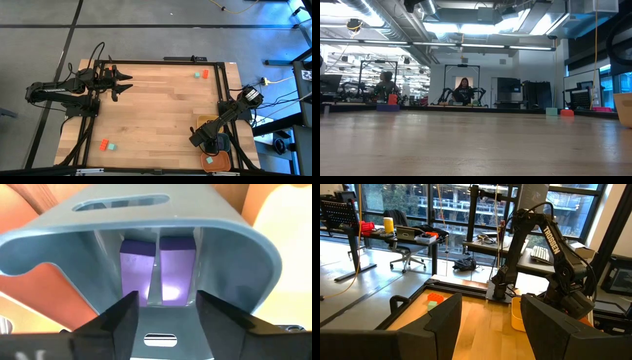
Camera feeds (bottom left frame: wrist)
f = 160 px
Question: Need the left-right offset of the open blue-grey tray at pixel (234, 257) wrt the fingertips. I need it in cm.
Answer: Estimate: 3 centimeters to the right.

